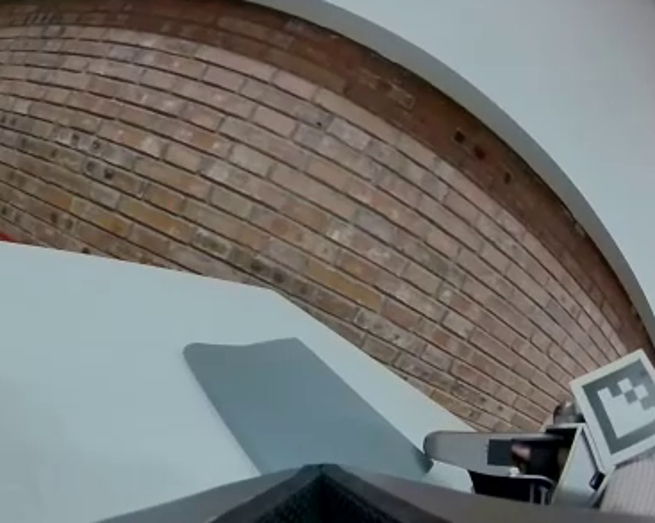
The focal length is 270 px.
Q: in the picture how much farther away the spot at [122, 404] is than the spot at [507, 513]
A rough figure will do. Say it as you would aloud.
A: Three inches
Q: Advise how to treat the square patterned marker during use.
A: keep it clean, flat and uncovered
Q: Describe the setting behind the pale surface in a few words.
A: a brick wall
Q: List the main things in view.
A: brick wall, pale flat surface, gripper parts, square black-and-white marker
